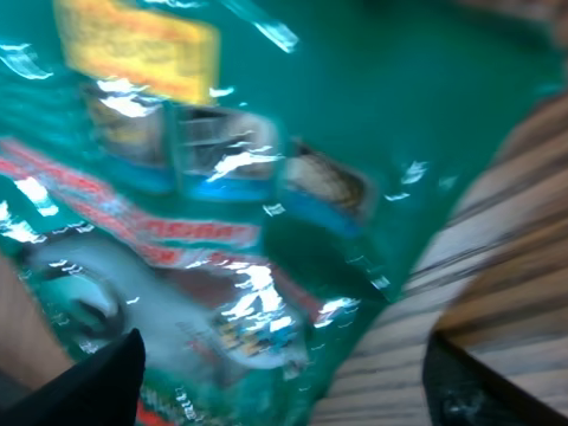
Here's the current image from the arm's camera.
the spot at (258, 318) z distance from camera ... 10.5 centimeters
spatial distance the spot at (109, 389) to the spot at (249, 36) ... 7.1 centimeters
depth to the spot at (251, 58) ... 6.3 centimeters
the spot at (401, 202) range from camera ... 7.1 centimeters
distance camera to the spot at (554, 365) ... 8.6 centimeters
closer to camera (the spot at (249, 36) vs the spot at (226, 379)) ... the spot at (249, 36)
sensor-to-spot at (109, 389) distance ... 7.6 centimeters
